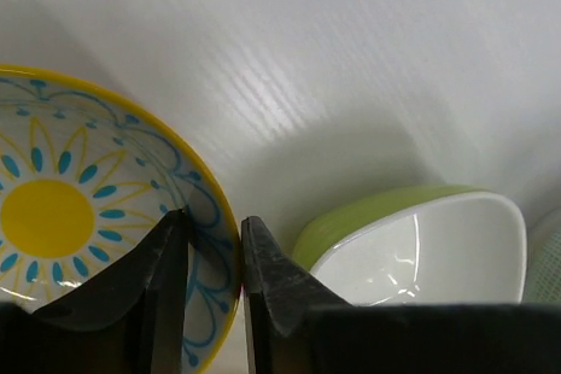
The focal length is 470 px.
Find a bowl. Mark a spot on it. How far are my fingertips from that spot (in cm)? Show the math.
Where the fingertips would meet: at (217, 224), depth ≈ 14.9 cm
Bowl: at (416, 244), depth ≈ 21.8 cm
Ahead = object depth − fingertip depth = 21.8 − 14.9 = 6.9 cm
Right of the fingertips ≈ 9.0 cm
Down from the fingertips ≈ 1.7 cm
Straight-line distance = √(ahead² + right² + down²) = √(6.9² + 9.0² + 1.7²) = 11.5 cm
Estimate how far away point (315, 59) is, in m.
0.182
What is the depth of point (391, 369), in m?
0.032
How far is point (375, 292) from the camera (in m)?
0.226
